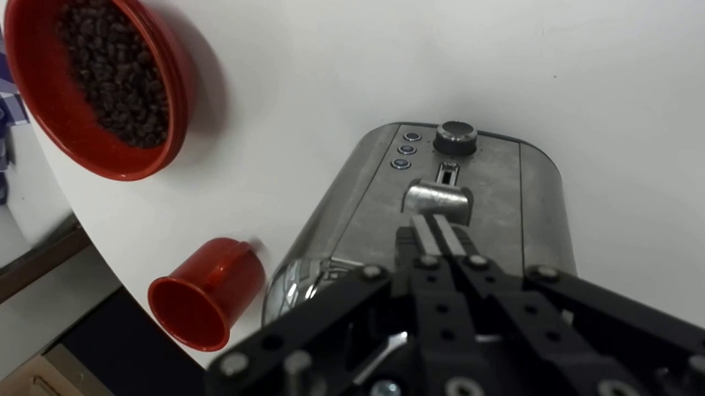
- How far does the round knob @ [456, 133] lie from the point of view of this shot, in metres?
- roughly 0.258 m
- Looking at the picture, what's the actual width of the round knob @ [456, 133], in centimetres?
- roughly 2.5 cm
